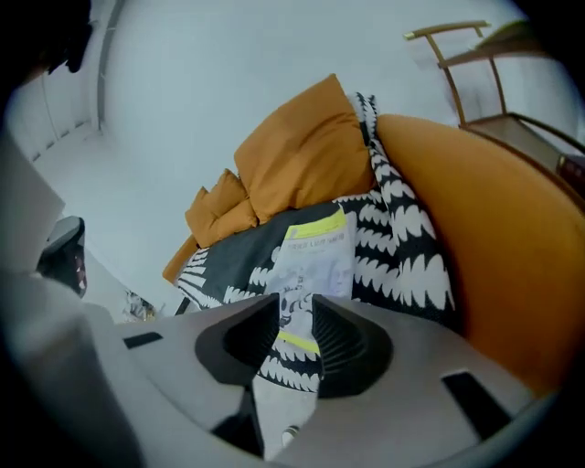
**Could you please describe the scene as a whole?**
The scene is an indoor space with pale walls, seen at a tilt through a wide-angle lens with darkened corners. An orange sofa with matching cushions and a black-and-white throw occupies the middle and right, and a wooden-framed chair stands behind it. Two dark gripper jaws extend into the view from the bottom.

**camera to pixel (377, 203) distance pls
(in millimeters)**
285

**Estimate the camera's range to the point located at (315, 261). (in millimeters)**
263

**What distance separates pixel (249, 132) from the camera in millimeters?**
579

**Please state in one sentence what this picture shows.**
The picture shows a wide-angle view, past the dark jaws of a gripper, of an orange sofa with a patterned throw, cushions and a printed bag or packet lying on it.

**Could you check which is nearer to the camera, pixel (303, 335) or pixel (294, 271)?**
pixel (303, 335)

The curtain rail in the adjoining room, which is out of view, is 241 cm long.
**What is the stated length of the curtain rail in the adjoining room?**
The curtain rail is stated to be 241 cm long.

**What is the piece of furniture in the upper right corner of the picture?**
A wooden-framed chair

